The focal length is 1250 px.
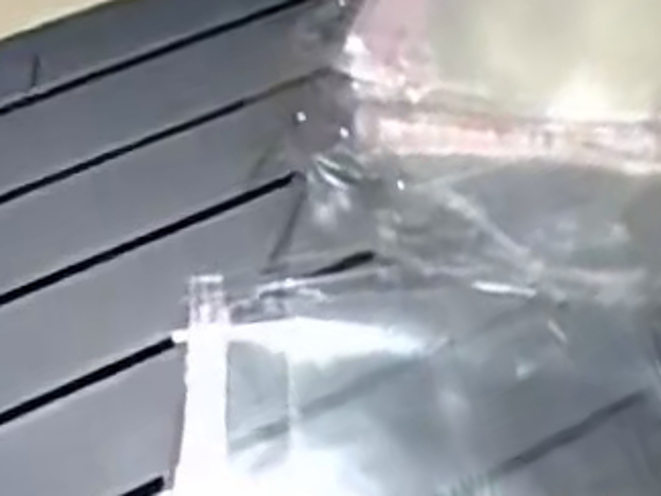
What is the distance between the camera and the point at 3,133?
597 millimetres

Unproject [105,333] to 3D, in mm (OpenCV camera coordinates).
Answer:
(-87, 33, 507)

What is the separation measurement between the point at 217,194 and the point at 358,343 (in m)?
0.115

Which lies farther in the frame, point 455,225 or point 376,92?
point 376,92

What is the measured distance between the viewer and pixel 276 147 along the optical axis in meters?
0.556

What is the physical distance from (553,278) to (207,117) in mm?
192

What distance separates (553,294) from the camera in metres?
0.481

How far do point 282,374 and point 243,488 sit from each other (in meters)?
0.043

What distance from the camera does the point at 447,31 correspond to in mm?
569

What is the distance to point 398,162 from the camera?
534 mm

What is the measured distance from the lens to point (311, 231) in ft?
1.695

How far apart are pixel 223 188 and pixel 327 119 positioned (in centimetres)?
5.5

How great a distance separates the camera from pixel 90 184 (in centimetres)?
56.0

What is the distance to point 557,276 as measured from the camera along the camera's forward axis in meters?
0.482

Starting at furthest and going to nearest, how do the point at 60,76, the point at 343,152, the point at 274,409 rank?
the point at 60,76 → the point at 343,152 → the point at 274,409

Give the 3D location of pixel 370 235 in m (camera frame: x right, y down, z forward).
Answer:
(0.016, -0.005, 0.506)

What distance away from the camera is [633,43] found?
0.563m

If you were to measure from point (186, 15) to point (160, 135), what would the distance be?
9.9 centimetres

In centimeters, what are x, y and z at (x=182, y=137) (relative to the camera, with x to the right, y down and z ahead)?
(-6.6, -5.0, 57.8)

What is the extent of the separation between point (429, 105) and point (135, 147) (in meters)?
0.135

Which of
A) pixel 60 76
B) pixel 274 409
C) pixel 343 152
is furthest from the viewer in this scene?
pixel 60 76

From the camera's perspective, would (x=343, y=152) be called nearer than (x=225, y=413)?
No
